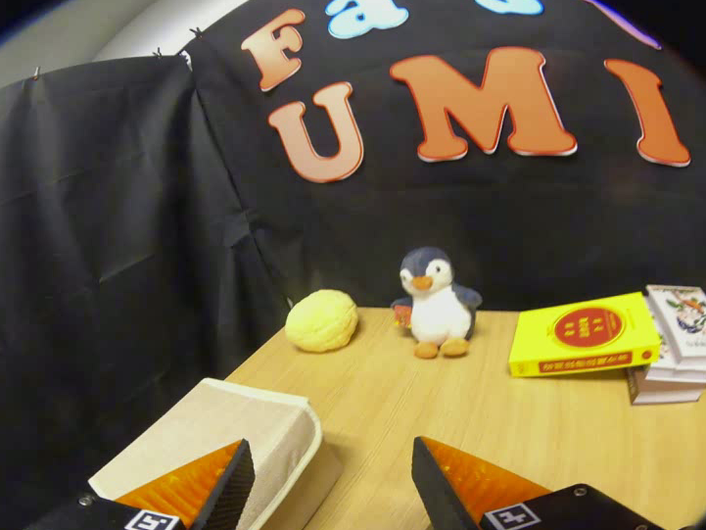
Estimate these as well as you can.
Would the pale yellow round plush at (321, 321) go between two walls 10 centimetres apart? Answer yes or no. No.
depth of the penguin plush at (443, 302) Roughly 57.7 centimetres.
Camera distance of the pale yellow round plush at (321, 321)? Roughly 67.8 centimetres.
